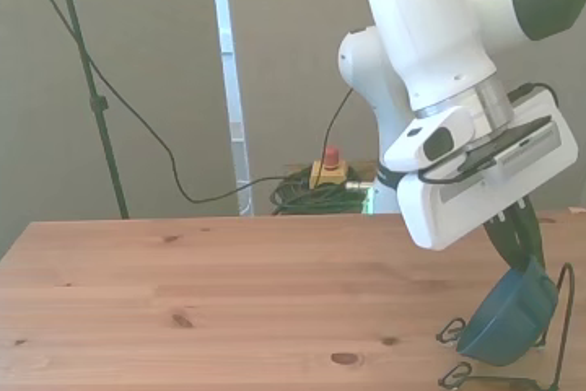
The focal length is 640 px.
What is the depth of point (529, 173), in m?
0.634
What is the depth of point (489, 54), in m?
0.640
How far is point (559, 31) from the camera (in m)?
0.607
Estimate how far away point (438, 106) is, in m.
0.585
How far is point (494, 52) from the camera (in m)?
0.638
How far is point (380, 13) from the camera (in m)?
0.576
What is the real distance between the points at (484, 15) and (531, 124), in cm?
11.4
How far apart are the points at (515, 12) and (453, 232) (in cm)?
21.1
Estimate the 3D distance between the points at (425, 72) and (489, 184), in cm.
12.5
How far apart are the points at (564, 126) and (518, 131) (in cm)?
5.6
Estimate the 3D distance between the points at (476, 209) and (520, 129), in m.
0.092
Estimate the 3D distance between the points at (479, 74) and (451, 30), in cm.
4.7
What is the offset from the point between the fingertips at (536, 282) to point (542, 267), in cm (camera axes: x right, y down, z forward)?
0.2, -1.5, -1.2
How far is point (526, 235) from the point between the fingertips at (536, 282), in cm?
5.7
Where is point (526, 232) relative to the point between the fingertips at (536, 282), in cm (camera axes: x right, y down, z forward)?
-1.8, -5.2, -2.3
